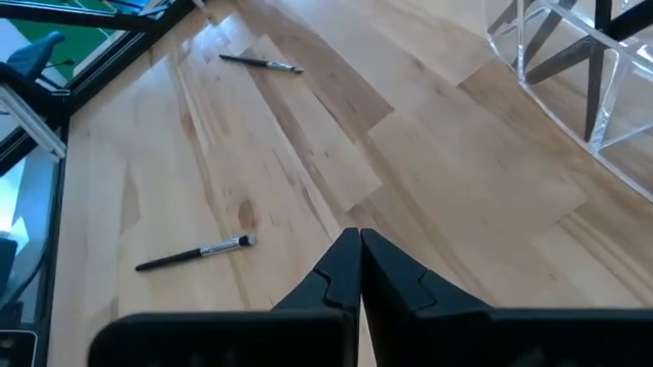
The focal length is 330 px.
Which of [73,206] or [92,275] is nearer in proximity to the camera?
[92,275]

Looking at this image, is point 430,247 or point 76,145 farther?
point 76,145

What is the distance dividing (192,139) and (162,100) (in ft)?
0.399

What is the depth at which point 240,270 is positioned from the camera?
263 mm

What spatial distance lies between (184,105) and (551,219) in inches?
16.13

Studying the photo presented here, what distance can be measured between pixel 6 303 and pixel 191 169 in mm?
235

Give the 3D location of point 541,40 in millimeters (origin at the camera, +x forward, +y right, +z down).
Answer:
(234, 149, -103)

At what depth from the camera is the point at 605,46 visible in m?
0.183

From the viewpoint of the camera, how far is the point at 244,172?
0.312m

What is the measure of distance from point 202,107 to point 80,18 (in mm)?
294

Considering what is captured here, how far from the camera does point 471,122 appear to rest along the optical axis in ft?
0.756

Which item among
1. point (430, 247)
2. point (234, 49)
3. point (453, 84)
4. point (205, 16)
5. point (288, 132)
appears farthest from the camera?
point (205, 16)

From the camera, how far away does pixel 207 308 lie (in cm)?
26.0

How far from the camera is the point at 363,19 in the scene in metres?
0.335

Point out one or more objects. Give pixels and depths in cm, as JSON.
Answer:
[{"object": "thin brush", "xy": [259, 62], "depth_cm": 37.9}, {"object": "dark pencil", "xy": [194, 254], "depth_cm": 28.7}]

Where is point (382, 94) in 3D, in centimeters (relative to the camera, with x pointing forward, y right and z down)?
(27.9, 4.2, -7.6)

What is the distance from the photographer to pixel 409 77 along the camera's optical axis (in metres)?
0.274

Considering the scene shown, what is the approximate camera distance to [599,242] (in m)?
0.168
